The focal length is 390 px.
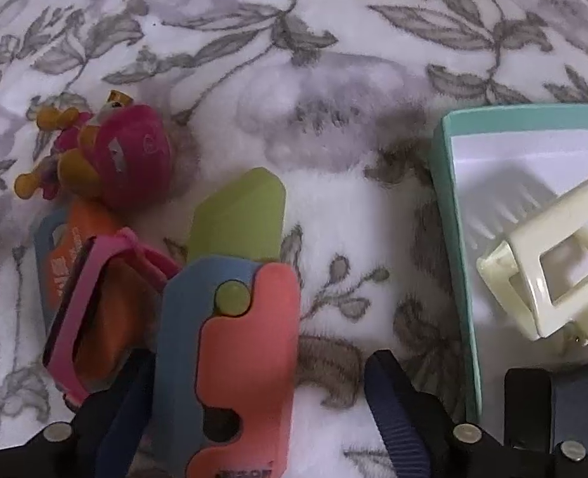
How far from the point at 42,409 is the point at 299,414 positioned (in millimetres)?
109

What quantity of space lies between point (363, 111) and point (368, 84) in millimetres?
14

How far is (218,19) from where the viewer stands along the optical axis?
17.7 centimetres

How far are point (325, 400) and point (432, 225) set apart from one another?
7.0 cm

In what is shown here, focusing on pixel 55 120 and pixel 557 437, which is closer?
pixel 557 437

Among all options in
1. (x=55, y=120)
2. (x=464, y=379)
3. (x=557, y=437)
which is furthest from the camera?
(x=55, y=120)

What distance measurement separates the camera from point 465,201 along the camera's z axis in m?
0.13

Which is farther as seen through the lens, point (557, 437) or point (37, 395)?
point (37, 395)

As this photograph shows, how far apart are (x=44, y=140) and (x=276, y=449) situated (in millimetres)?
185

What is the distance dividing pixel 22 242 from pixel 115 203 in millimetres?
71

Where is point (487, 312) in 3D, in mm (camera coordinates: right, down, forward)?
(66, 24, 119)

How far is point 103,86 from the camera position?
175 mm

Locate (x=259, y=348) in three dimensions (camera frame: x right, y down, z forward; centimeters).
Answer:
(-0.9, 3.1, 10.7)

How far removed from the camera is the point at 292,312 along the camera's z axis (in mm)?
113

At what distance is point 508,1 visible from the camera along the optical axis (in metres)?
0.16

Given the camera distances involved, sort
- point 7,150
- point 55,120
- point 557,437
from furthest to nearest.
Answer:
point 7,150 → point 55,120 → point 557,437

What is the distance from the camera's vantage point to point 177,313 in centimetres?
10.4

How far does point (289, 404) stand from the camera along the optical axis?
10.7 centimetres

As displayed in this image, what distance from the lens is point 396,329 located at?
12.4 cm

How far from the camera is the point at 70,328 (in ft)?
0.32

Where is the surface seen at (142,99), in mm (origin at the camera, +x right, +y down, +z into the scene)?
(-70, -66, 165)

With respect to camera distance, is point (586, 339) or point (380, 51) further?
point (380, 51)

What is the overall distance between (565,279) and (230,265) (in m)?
0.12
